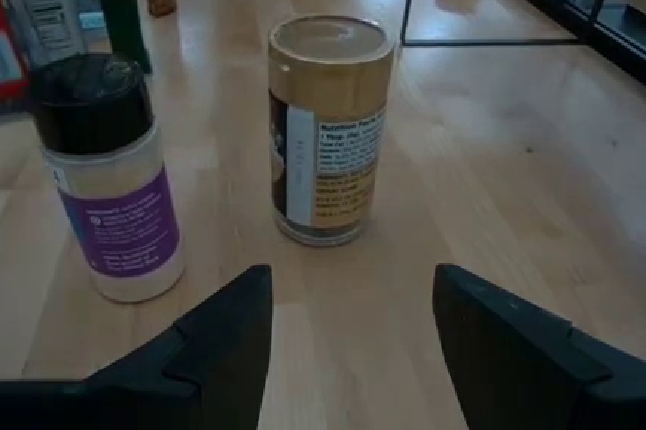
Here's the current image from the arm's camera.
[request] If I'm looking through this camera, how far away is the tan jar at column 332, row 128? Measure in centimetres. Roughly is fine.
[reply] 22
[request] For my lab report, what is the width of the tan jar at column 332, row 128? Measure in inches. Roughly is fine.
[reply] 2
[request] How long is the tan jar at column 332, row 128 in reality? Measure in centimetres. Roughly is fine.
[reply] 12
